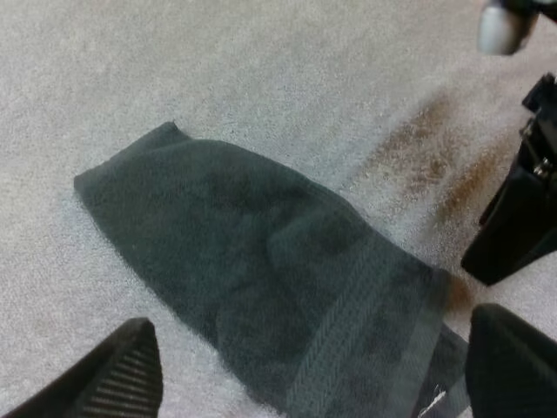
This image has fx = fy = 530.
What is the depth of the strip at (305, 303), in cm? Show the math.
True size ≈ 28.5 cm
Endpoints: (106, 161), (421, 386)
Size in pixels = sqrt((421 - 106)^2 + (386 - 161)^2) = 387 px
Distance from the camera = focal length * true size / size in pixels = 530 * 28.5 / 387 = 39.0 cm
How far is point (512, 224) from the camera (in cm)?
28.1
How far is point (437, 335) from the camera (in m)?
0.36
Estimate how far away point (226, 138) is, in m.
0.44
